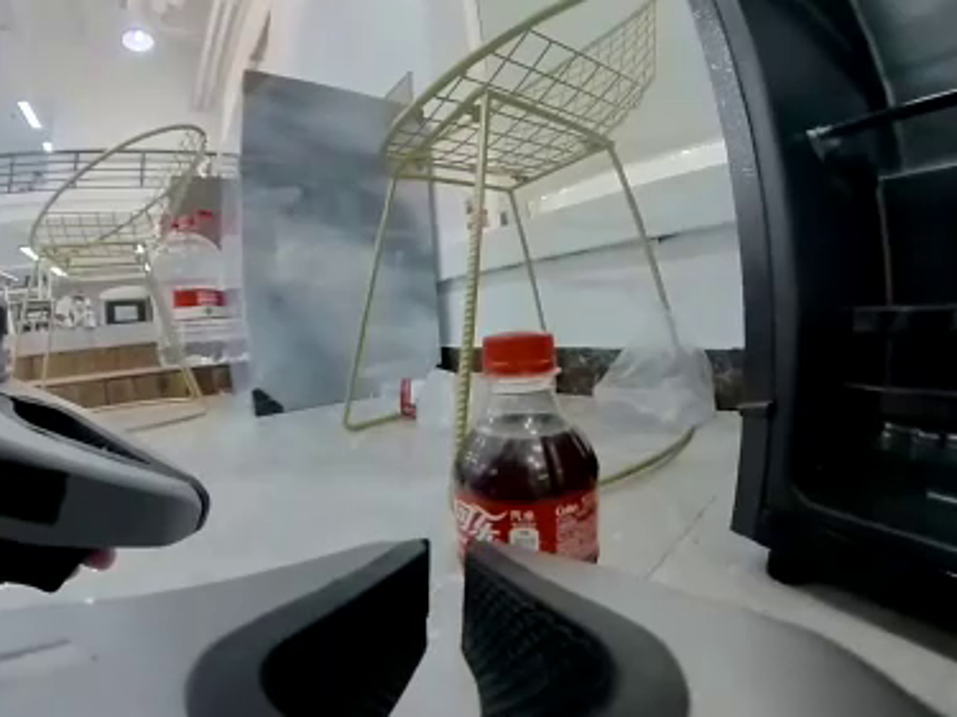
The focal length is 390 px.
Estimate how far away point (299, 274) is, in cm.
84.4
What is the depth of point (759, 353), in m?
0.183
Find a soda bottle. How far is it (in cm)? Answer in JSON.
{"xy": [524, 468], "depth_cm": 13.2}
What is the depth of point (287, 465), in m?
0.479
